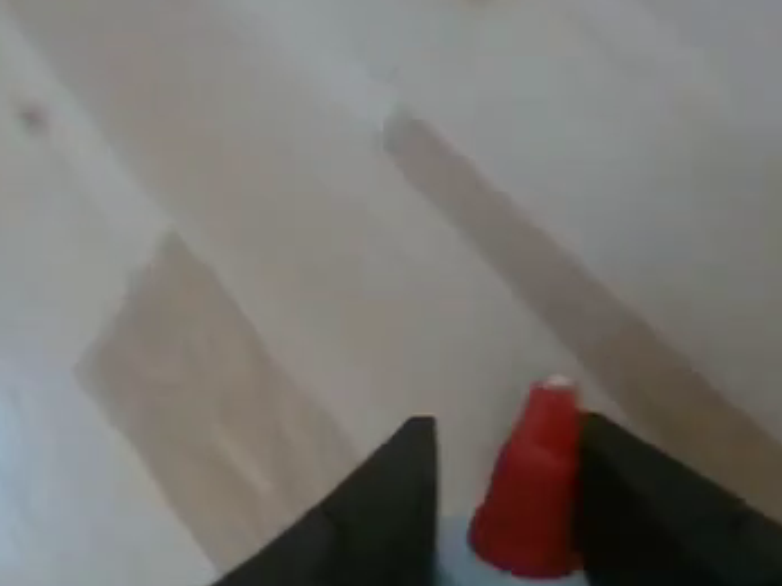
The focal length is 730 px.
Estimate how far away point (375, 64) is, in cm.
12.5
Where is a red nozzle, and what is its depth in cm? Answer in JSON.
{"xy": [535, 476], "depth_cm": 9.4}
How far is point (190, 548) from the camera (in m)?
0.156
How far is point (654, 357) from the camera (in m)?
0.109
